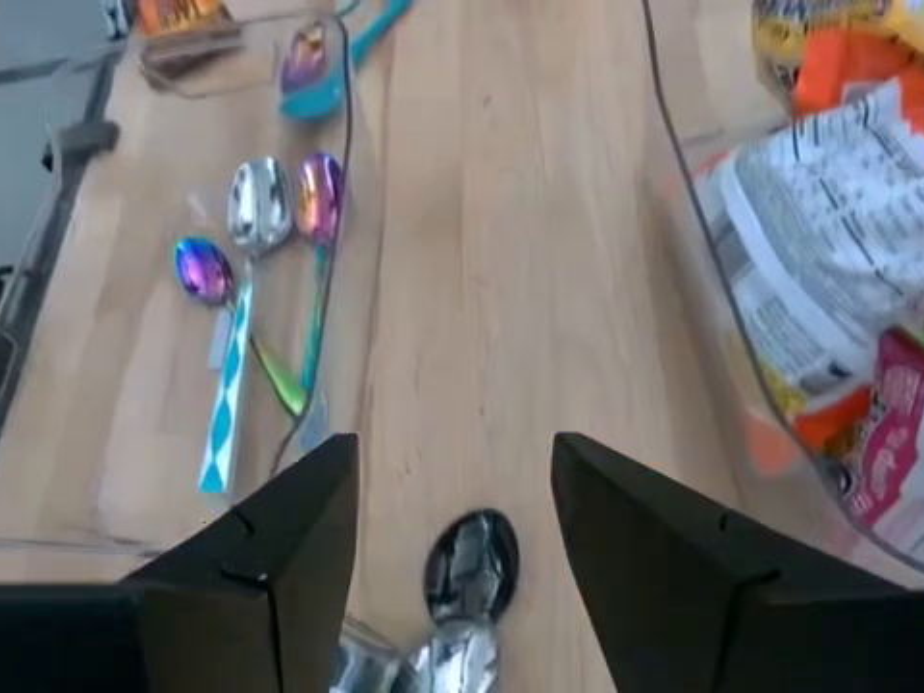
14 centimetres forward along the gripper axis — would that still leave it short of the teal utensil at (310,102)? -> Yes
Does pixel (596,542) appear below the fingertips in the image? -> Yes
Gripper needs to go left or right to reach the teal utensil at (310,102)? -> left
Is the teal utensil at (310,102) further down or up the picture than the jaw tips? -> Up
